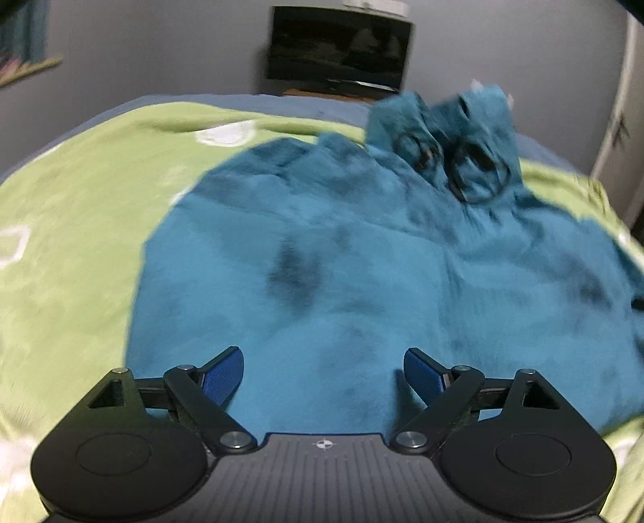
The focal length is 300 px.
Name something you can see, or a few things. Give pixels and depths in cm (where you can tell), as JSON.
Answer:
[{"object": "green blanket", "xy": [72, 225], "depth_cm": 24.4}, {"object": "large teal fleece hoodie", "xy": [322, 248]}, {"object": "dark monitor", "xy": [339, 48], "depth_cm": 136.1}]

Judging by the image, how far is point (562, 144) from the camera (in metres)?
1.485

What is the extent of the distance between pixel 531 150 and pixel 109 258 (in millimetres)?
1083

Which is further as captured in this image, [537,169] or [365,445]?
[537,169]

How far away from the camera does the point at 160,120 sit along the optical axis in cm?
46.8

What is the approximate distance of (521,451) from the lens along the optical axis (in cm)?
4.9

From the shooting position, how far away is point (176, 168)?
0.356 m

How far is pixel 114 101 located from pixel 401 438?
7.968ft

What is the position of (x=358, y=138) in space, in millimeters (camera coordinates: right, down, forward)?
(62, -283, 544)

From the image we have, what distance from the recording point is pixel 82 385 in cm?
13.5

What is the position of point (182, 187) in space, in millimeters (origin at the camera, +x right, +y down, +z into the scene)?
(-173, -115, 322)

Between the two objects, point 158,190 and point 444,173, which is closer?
point 158,190

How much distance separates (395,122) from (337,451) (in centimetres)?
57.2

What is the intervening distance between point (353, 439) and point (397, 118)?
57.2cm

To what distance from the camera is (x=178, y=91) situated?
1632 mm

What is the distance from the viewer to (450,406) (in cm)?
7.6

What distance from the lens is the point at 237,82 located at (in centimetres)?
160.7

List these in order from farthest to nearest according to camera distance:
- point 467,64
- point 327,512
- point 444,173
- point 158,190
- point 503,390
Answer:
point 467,64 > point 444,173 > point 158,190 > point 503,390 > point 327,512
